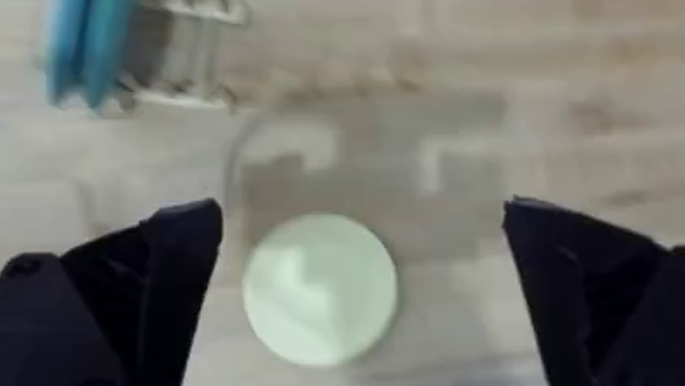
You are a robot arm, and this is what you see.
The 3D distance between the cream plate located at (x=320, y=291) and the rack located at (x=182, y=45) comes to 21 cm.
The rack located at (x=182, y=45) appears at a camera distance of 46 cm.
In this image, the depth of the cream plate located at (x=320, y=291) is roughly 47 cm.
Straight-line distance, the surface at (x=7, y=133) to the surface at (x=371, y=107): 27 cm.
The surface at (x=371, y=107) sits 48 cm from the camera.
The real-world distance between the surface at (x=308, y=96) and the surface at (x=152, y=12) is approximately 13 cm.
